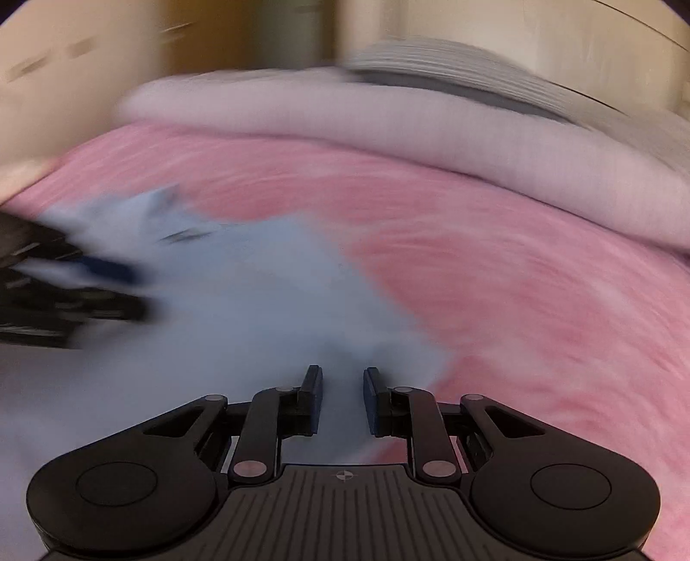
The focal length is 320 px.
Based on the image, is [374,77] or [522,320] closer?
[522,320]

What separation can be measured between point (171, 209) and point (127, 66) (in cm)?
176.2

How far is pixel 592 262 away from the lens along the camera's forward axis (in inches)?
9.30

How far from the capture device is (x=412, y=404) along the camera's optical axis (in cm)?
8.8

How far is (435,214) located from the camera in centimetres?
28.3

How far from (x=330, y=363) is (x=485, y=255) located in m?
0.161

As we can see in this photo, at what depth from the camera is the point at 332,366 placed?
0.144m

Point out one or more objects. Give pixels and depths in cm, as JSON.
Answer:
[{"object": "grey pillow", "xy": [453, 65], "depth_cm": 39.5}, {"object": "rolled pale lilac duvet", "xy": [388, 130], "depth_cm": 40.7}, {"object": "light blue T-shirt", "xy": [241, 302], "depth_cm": 17.5}, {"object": "pink bed cover", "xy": [539, 281], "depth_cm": 21.2}]

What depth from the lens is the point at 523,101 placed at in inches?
15.01

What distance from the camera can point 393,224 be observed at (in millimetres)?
267

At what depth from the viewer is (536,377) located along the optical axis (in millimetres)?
148

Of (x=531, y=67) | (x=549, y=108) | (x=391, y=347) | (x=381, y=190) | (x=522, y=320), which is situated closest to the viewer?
(x=391, y=347)

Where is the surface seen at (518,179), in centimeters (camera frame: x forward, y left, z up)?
(35.5, -23.1, 15.6)

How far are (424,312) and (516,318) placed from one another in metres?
0.062

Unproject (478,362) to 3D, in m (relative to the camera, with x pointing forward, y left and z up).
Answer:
(0.158, -0.072, -0.033)

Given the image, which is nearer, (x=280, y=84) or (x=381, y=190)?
(x=381, y=190)

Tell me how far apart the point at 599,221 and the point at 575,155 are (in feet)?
0.304

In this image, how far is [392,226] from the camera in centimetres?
26.4
